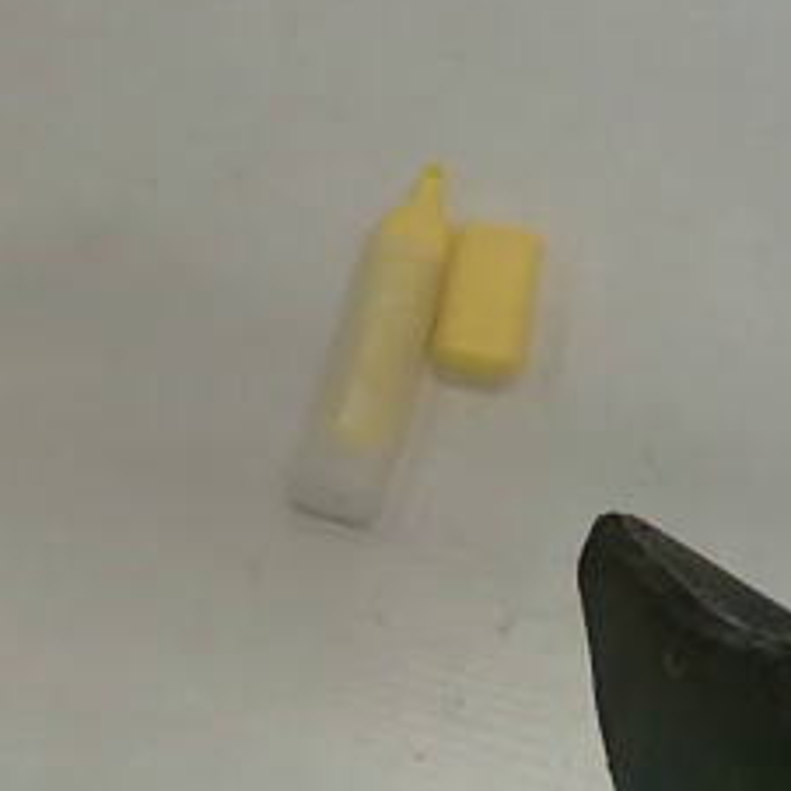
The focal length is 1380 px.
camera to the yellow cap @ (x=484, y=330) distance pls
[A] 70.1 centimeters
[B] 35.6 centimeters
B
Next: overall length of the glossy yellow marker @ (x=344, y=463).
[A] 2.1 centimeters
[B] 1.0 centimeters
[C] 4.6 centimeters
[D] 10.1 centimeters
D
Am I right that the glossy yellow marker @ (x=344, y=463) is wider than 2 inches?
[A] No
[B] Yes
A
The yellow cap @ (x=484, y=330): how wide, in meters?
0.025 meters
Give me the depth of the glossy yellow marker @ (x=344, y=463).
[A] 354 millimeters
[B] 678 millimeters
A
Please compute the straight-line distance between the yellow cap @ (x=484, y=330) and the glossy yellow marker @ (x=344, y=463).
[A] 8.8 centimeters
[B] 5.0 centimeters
B
